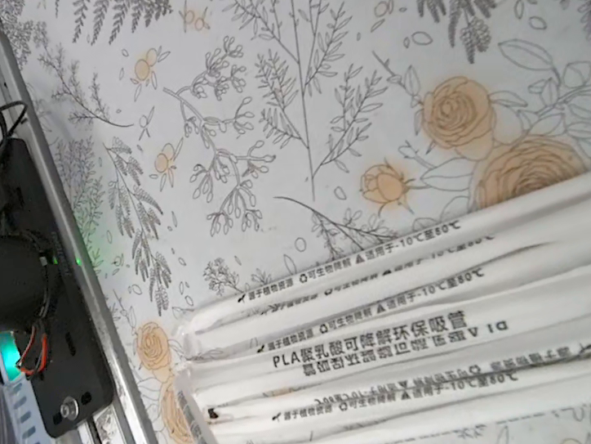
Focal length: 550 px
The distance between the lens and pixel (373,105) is 263 mm.
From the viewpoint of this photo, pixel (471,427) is 237 mm away.
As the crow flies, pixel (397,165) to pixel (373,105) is 28 mm.
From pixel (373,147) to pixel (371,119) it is 12 mm.
